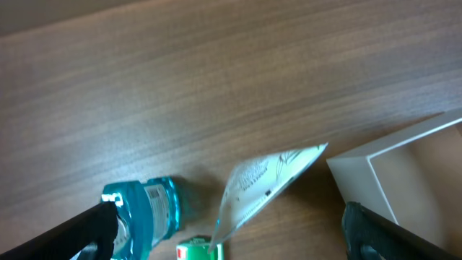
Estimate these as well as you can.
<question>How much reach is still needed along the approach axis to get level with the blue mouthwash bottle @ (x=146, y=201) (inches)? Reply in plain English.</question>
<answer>Looking down the gripper's axis, the fingertips are behind the blue mouthwash bottle @ (x=146, y=201) by 3.8 inches.</answer>
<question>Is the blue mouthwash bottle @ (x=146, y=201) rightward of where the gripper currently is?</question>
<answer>Nope</answer>
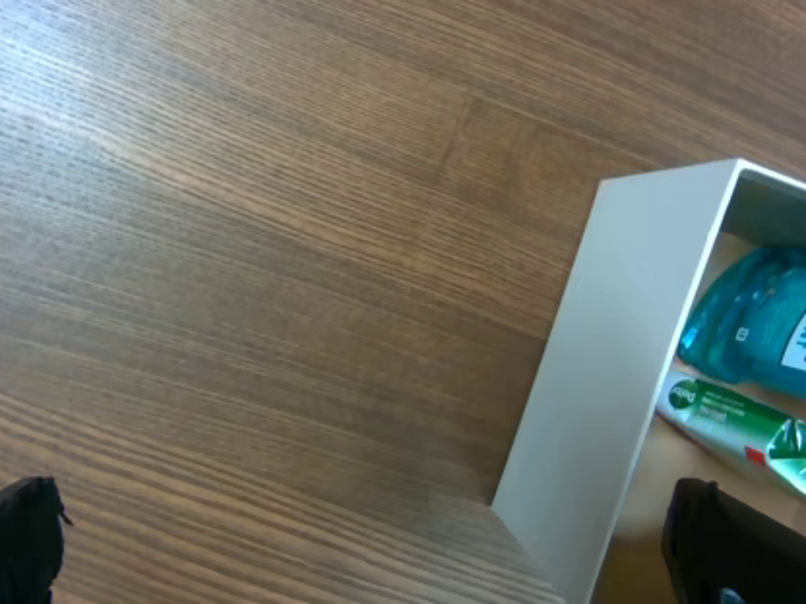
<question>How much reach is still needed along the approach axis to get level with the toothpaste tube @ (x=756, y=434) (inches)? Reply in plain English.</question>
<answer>Looking down the gripper's axis, the fingertips are behind the toothpaste tube @ (x=756, y=434) by 5.4 inches.</answer>
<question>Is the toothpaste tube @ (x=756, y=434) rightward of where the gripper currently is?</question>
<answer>Yep</answer>
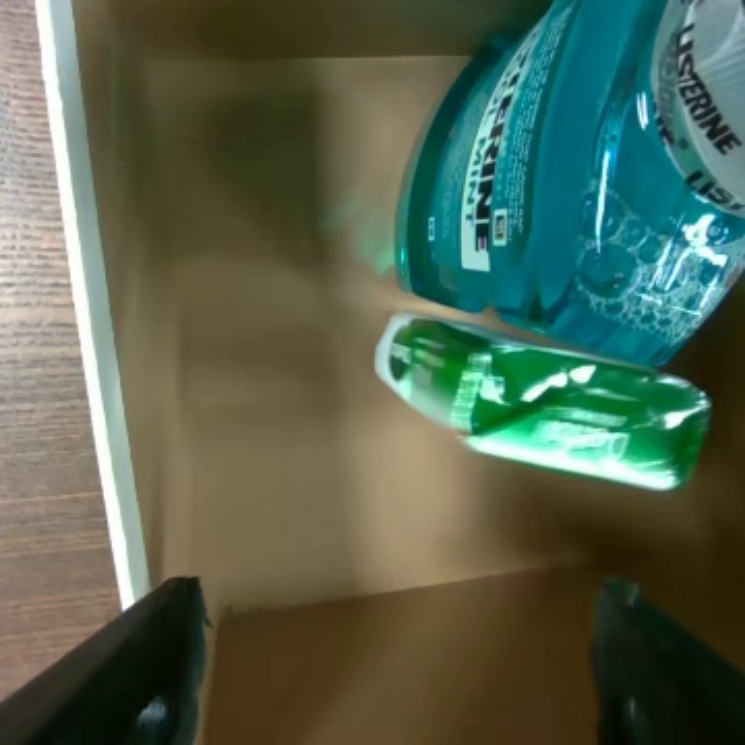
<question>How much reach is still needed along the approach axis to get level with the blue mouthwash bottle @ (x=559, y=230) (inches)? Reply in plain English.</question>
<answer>Looking down the gripper's axis, the fingertips are behind the blue mouthwash bottle @ (x=559, y=230) by 1.9 inches.</answer>
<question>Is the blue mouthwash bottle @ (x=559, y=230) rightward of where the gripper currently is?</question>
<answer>Yep</answer>
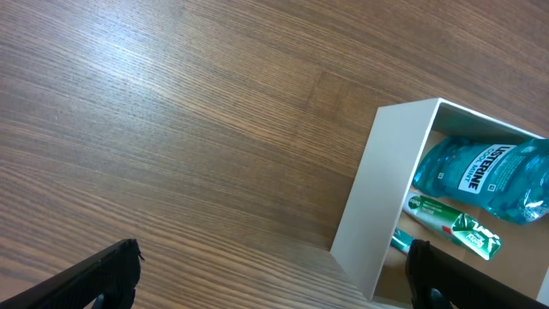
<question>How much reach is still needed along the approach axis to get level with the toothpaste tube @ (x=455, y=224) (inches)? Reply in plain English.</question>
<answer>Looking down the gripper's axis, the fingertips are behind the toothpaste tube @ (x=455, y=224) by 5.1 inches.</answer>
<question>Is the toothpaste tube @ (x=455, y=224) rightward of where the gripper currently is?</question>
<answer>Yep</answer>
